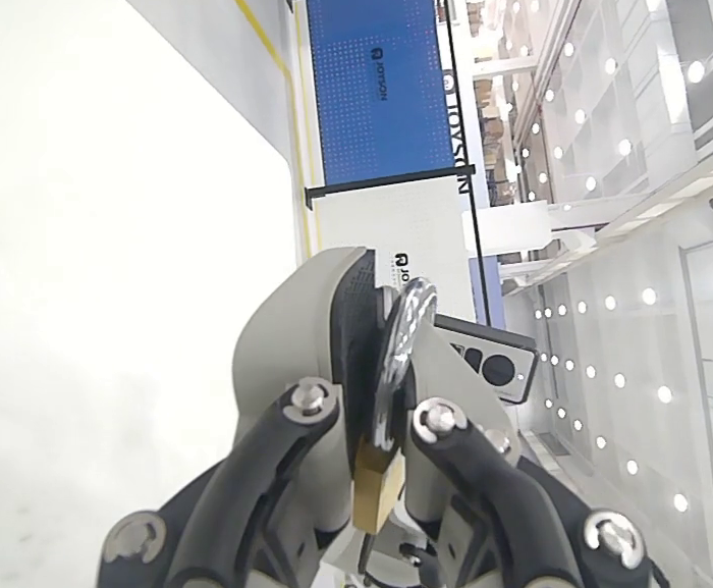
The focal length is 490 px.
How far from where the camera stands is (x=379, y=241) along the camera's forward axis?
3385mm

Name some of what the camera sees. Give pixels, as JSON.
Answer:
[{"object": "silver shackle", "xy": [399, 341]}]

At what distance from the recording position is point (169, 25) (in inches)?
72.94

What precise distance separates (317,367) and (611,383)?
25.605 ft

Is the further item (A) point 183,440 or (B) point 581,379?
(B) point 581,379

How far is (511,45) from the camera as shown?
631.6cm

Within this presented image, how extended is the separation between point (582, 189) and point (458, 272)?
432.1cm

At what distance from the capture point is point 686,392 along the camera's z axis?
552.7 cm

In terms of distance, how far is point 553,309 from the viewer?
749.3 cm

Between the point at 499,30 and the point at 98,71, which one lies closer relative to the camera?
the point at 98,71

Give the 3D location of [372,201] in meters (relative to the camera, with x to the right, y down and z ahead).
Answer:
(0.114, -0.651, 3.434)

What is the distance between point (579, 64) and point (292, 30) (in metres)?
4.262

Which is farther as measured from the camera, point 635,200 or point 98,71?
point 635,200

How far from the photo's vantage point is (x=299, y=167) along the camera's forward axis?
3.412m

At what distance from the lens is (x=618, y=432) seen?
674.6 centimetres

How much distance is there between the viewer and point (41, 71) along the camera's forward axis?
0.956 ft

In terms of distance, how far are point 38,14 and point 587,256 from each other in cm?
756.0

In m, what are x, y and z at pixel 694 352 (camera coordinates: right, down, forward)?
(3.928, 0.675, 5.346)
